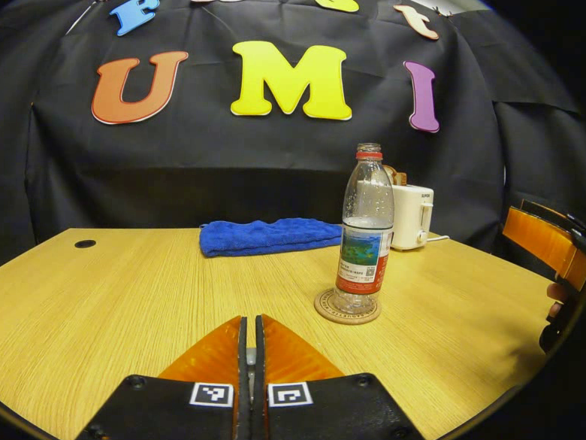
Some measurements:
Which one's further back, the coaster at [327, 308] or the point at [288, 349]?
coaster at [327, 308]

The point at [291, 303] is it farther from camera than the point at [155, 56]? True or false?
false

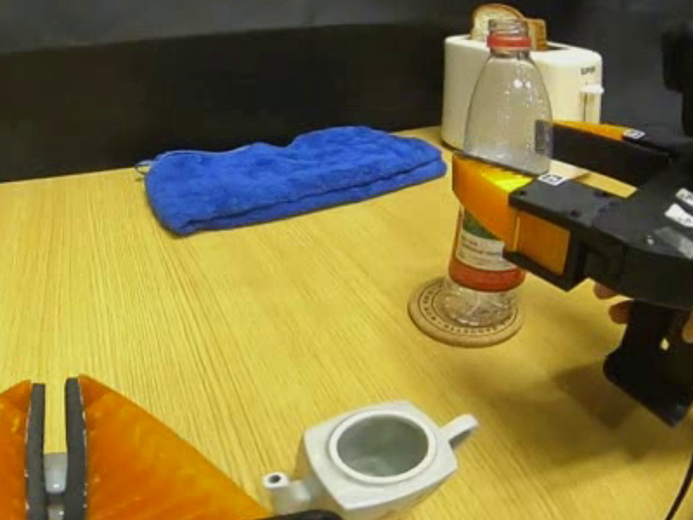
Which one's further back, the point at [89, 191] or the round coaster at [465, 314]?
point at [89, 191]

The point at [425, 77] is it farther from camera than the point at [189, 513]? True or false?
true

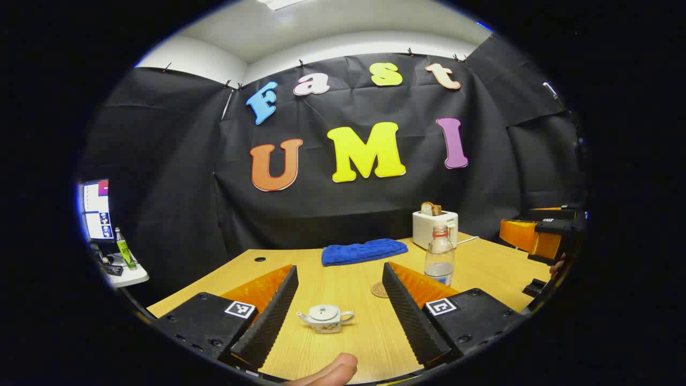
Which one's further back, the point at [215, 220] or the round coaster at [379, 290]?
point at [215, 220]

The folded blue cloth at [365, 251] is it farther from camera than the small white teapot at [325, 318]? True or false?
true

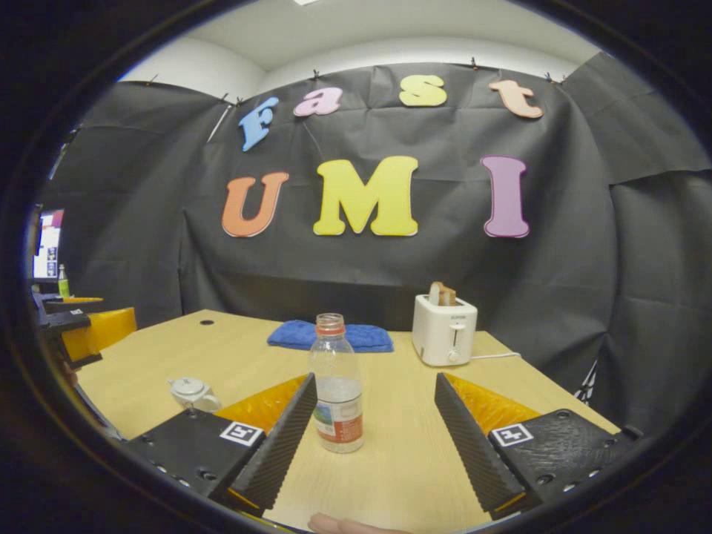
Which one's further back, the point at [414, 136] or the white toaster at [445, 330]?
point at [414, 136]

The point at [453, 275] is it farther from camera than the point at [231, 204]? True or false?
false

